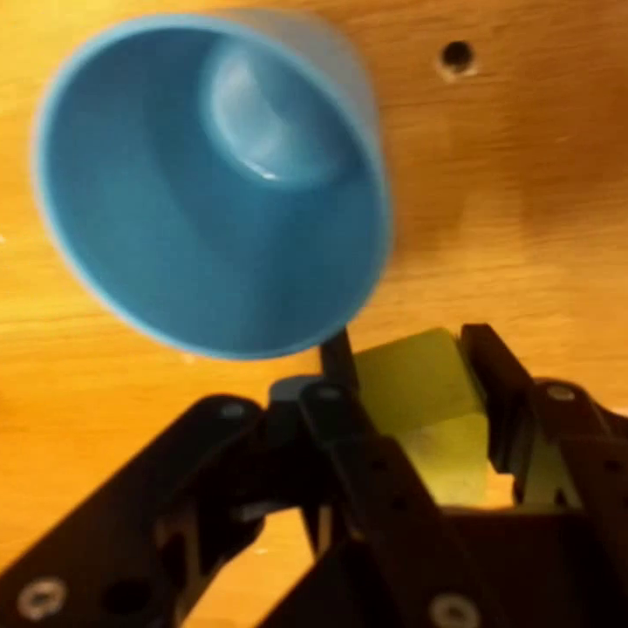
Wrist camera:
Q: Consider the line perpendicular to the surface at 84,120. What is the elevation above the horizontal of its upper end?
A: 5°
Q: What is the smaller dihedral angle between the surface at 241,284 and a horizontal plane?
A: 80°
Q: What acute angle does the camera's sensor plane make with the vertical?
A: 55°
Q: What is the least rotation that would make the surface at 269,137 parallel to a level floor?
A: 4°
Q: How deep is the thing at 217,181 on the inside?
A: 2.9 in
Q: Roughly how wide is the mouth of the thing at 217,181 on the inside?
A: 2.6 in
